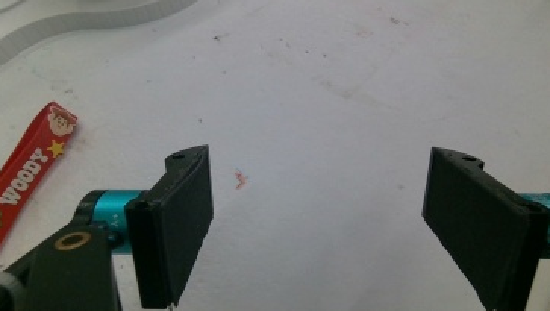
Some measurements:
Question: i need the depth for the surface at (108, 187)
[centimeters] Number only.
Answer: 18.6

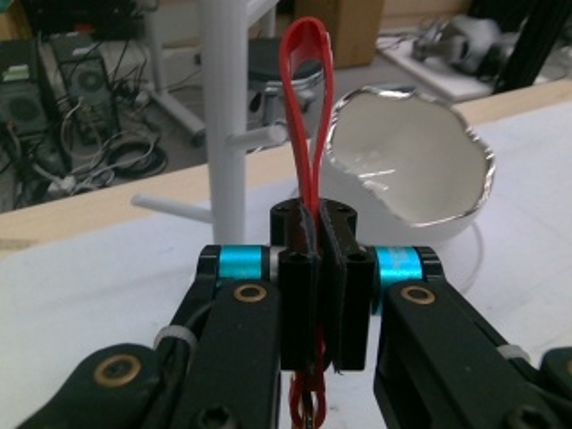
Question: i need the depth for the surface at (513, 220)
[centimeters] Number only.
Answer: 37.8

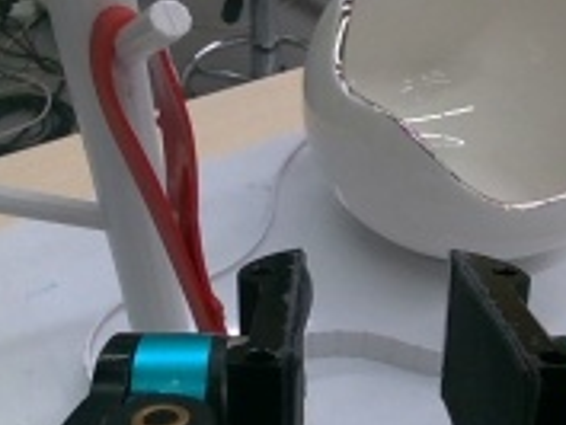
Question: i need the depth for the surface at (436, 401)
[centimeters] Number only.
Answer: 25.2

